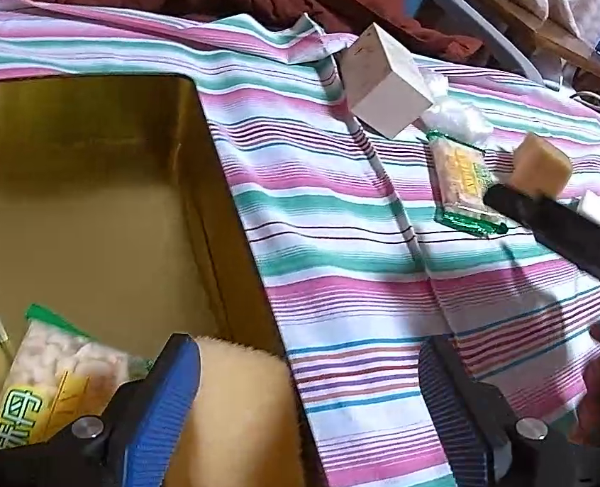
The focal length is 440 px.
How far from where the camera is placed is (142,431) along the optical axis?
0.256 feet

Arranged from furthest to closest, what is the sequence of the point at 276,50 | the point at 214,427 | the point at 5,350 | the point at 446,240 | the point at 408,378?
the point at 276,50 → the point at 446,240 → the point at 408,378 → the point at 5,350 → the point at 214,427

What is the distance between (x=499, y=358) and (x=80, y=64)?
0.371 m

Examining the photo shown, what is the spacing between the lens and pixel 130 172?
0.246 m

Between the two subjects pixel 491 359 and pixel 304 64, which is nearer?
pixel 491 359

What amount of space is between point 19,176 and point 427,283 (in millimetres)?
257

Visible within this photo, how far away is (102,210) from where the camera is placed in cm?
22.4

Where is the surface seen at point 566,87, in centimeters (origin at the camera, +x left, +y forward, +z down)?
(-79.4, 105.9, -45.7)

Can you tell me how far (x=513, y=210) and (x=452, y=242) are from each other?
6.9 centimetres

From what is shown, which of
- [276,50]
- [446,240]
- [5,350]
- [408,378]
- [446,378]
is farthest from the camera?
[276,50]

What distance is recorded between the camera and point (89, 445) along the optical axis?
7.1cm

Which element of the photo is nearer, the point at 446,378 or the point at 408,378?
the point at 446,378

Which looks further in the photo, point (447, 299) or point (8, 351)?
point (447, 299)

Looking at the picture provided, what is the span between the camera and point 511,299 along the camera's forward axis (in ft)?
0.907

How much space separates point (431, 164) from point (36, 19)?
1.293ft

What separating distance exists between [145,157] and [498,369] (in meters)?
0.253

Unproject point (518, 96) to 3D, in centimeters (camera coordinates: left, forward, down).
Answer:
(-31.0, 53.7, -20.7)

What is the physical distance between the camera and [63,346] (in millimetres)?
151

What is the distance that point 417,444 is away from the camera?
0.624ft

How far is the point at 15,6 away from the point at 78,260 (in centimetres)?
32.2

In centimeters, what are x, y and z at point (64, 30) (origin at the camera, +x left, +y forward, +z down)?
(21.6, 31.8, -19.0)

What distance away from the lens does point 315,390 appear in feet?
0.647

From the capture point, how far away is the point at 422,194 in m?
0.321
